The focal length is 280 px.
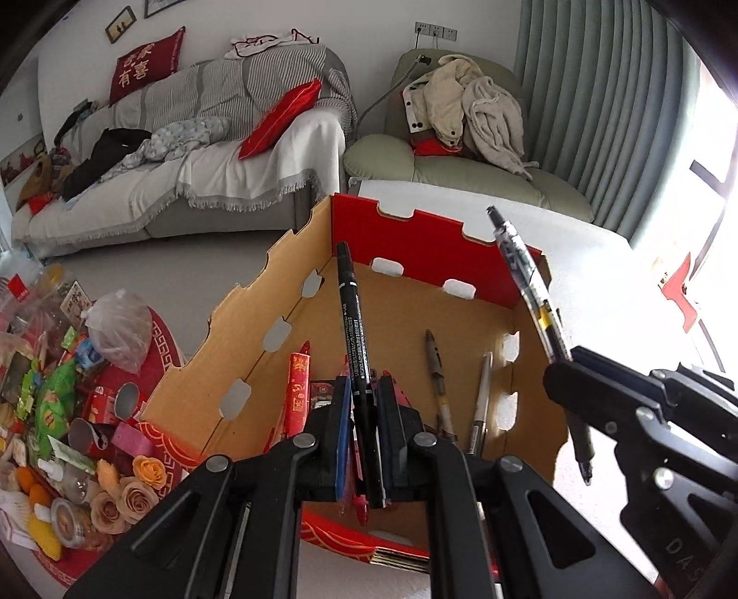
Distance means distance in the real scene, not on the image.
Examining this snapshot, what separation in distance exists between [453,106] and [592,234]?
0.831 meters

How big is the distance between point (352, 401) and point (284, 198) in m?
0.995

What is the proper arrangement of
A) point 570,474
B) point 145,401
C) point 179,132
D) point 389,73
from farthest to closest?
point 389,73 > point 179,132 > point 145,401 > point 570,474

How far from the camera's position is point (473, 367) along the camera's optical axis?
0.255 m

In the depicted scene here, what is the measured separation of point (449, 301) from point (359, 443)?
238 mm

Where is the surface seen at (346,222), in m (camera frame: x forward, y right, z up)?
(0.306, -0.018, 0.104)

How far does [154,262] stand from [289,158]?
816 mm

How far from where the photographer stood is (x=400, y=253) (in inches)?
12.33

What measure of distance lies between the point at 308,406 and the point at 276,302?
0.100 m

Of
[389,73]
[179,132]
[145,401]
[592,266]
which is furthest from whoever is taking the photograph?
[389,73]

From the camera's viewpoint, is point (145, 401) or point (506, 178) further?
point (506, 178)

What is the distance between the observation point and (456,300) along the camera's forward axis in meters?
0.314

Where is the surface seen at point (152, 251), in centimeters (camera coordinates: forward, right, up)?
(109.8, -103.6, 31.4)

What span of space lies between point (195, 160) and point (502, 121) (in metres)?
1.287

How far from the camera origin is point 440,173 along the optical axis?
2.792ft

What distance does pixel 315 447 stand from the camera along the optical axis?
76mm

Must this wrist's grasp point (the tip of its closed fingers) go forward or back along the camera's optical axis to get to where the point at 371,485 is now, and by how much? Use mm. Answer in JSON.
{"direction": "back", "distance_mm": 32}

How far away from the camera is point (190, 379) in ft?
0.526

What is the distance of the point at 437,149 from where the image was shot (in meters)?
1.027

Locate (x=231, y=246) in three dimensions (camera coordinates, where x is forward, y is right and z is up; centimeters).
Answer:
(111.3, -56.5, 29.7)

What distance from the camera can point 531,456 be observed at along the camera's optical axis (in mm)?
156

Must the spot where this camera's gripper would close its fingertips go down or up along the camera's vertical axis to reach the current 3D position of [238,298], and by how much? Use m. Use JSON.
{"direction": "up", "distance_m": 0.047}

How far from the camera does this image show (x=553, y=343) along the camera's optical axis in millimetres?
97

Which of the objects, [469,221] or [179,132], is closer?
[469,221]

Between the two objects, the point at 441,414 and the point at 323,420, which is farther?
the point at 441,414

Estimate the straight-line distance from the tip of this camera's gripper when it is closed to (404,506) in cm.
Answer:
11.7

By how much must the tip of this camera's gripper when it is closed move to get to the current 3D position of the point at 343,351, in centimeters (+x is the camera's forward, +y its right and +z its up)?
(13.1, -1.6, 0.1)
